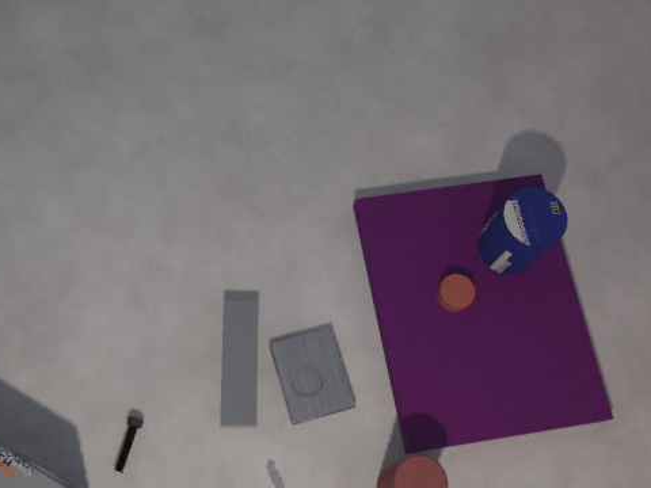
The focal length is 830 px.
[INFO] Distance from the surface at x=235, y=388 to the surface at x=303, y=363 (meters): 0.058
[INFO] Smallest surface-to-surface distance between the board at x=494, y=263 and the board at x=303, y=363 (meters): 0.033
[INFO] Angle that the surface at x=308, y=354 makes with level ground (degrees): 0
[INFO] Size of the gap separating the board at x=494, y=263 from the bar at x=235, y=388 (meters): 0.096
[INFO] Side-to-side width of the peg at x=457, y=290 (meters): 0.028
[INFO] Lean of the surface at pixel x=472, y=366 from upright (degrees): 90
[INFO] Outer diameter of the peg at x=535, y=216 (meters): 0.049
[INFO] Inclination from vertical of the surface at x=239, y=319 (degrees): 90
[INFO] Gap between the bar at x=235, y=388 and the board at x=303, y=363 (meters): 0.010
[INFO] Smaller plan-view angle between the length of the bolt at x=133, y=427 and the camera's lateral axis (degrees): 75
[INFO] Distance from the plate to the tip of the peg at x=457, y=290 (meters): 0.012
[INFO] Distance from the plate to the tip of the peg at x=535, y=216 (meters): 0.069
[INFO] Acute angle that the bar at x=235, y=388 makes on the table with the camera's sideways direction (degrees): 89
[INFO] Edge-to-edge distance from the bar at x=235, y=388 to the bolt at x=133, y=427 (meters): 0.059
